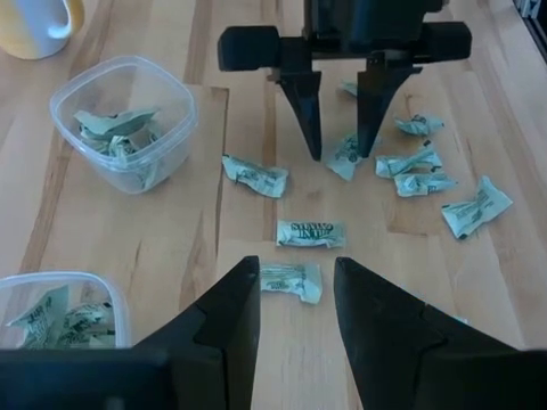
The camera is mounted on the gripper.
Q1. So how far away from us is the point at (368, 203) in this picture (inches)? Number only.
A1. 11.9

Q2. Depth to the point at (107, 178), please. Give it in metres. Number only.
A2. 0.273

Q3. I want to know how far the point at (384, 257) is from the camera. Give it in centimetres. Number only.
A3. 28.1

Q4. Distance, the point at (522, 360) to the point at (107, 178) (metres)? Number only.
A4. 0.281

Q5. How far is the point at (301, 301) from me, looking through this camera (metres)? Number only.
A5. 0.255

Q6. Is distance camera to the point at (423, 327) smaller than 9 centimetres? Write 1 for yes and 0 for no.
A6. 1

